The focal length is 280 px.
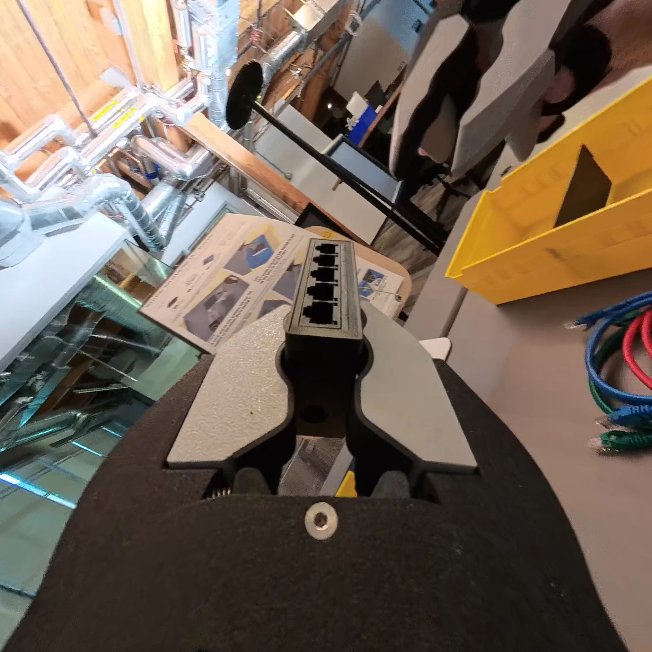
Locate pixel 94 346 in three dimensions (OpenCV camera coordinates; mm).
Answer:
(-3912, 361, 4702)

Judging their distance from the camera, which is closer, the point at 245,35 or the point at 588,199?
the point at 588,199

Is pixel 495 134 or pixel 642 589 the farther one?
pixel 642 589

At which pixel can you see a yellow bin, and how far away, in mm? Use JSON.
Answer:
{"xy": [532, 251], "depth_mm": 344}

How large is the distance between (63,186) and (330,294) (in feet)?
10.55

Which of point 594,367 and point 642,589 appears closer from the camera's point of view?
point 642,589

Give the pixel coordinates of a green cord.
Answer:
(619, 442)

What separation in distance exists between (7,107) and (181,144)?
1.42 metres

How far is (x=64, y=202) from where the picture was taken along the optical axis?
7.063ft

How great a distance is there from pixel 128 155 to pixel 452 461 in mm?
3854

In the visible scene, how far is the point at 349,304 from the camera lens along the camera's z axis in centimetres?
9.9

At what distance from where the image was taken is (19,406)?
3105 mm

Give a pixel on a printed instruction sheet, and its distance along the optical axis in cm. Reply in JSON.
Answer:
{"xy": [226, 281], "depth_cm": 50.9}

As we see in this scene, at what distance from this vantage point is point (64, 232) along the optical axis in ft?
7.58

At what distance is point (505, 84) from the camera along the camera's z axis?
0.420 feet

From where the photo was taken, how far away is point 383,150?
2517 mm

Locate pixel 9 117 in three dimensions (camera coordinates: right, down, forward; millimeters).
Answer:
(-2455, -1615, 2157)

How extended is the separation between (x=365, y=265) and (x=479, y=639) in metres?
0.49

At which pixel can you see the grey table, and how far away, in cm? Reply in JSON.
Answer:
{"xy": [514, 389], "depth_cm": 35.3}

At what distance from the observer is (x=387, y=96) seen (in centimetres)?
263.1

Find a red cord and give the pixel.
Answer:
(626, 345)

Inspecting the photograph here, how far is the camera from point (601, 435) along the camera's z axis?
9.53 inches

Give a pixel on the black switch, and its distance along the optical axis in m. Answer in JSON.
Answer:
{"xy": [323, 276], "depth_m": 0.121}
